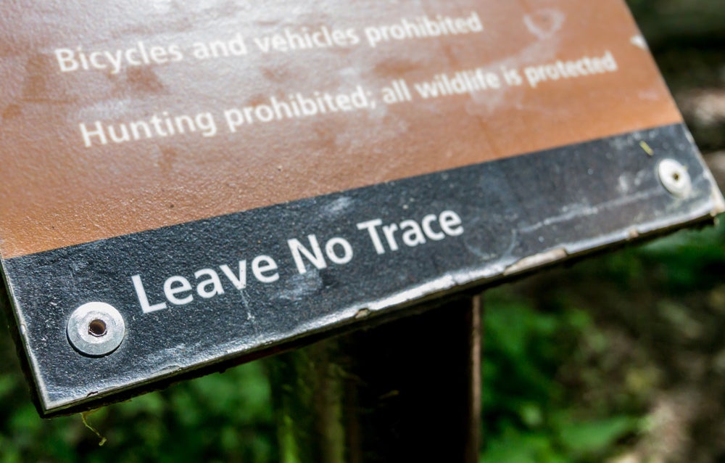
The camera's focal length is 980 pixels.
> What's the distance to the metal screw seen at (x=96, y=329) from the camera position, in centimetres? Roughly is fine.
about 25 centimetres
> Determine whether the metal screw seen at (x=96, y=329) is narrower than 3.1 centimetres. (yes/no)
yes
